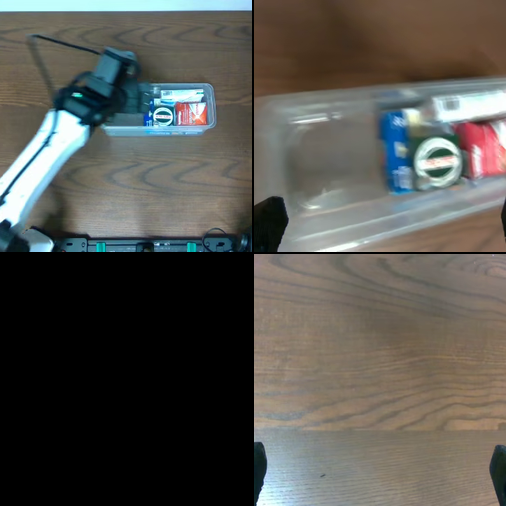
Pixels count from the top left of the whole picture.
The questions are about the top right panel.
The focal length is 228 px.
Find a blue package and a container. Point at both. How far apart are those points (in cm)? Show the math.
Blue package: pixel (392, 151), depth: about 27.5 cm
Container: pixel (268, 140), depth: about 26.5 cm
Gap across the image: about 14.7 cm
Depth gap = 27.5 - 26.5 = 1.0 cm
Straight-line distance = sqrt(gap across the image^2 + depth gap^2) = sqrt(14.7^2 + 1.0^2) = 14.7 cm
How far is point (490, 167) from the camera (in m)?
0.271
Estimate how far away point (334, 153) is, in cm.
28.5
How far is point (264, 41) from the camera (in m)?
0.275
